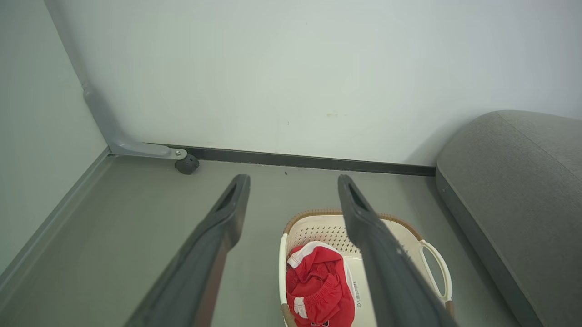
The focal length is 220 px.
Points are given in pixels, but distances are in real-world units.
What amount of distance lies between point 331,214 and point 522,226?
40.4cm

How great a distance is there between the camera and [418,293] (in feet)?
0.207

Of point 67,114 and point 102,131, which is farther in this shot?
point 102,131

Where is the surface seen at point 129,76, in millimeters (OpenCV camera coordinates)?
(-394, -232, 518)

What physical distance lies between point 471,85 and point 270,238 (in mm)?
657

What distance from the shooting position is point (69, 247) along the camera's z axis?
0.460 m

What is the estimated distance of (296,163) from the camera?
72.8 cm

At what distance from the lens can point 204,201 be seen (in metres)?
0.596

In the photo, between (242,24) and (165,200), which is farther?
(165,200)

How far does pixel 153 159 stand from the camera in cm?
67.2

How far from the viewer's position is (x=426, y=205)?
2.284 feet

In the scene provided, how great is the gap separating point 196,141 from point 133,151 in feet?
0.551

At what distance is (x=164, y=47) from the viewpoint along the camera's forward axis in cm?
48.0

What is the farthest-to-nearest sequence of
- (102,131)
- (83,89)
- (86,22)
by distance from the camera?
(102,131)
(83,89)
(86,22)

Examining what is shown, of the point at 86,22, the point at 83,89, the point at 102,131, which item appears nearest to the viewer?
the point at 86,22

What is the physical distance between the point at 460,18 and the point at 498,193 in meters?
0.402

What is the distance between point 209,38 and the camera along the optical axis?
47.2 cm

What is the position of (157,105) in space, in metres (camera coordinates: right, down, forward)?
(-0.355, -0.179, 0.572)

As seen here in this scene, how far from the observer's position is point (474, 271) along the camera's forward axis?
55.7cm

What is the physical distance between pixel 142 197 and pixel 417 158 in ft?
2.781

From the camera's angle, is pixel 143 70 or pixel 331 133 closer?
pixel 143 70

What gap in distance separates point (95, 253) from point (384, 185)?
2.645 feet

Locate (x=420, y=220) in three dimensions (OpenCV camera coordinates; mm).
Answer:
(387, 145, 653)
